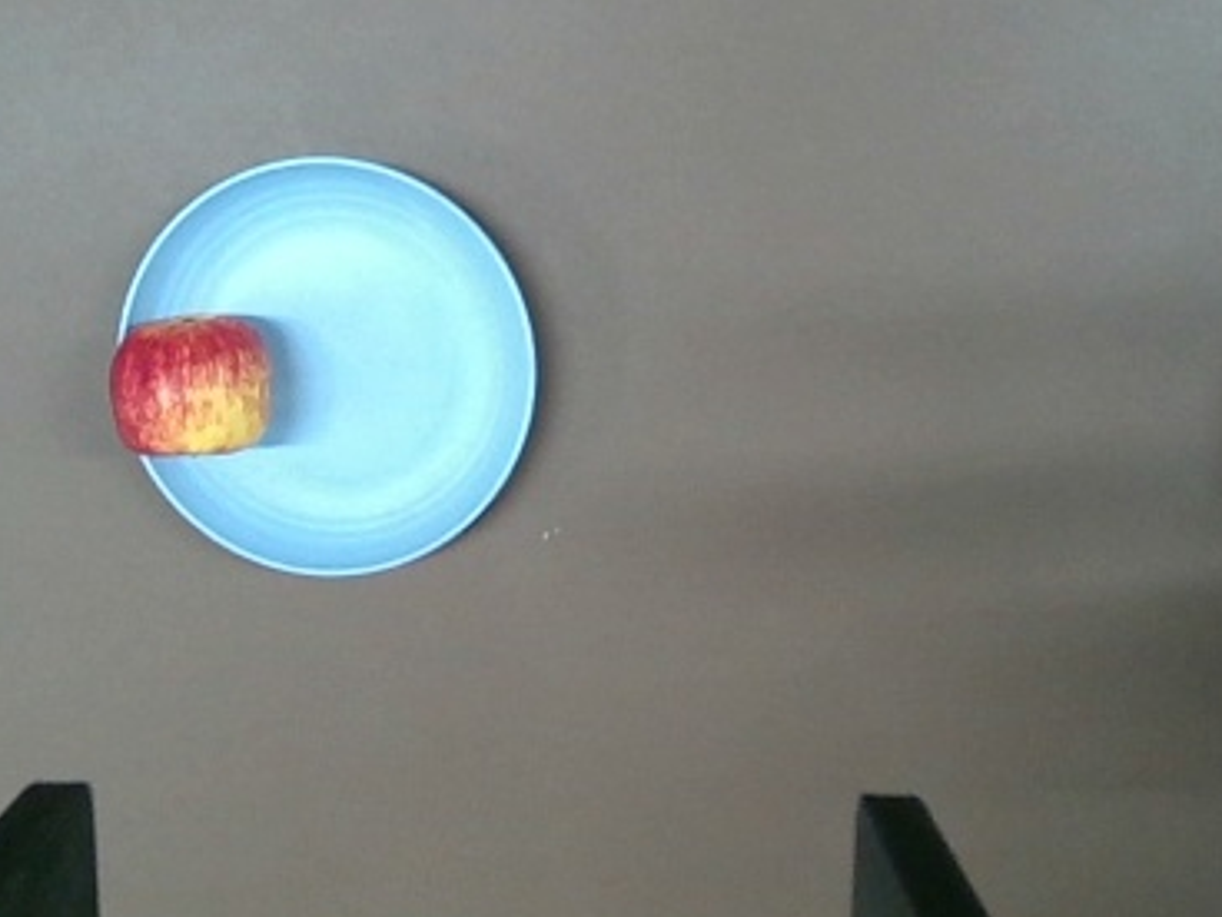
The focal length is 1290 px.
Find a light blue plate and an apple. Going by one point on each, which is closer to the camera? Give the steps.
Light blue plate: pixel (383, 300), depth ≈ 62.3 cm
Apple: pixel (190, 377), depth ≈ 56.6 cm
Compare the depths: 56.6 < 62.3
Closer: apple
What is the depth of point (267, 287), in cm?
62.5
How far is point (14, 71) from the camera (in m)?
0.620
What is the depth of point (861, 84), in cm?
60.2
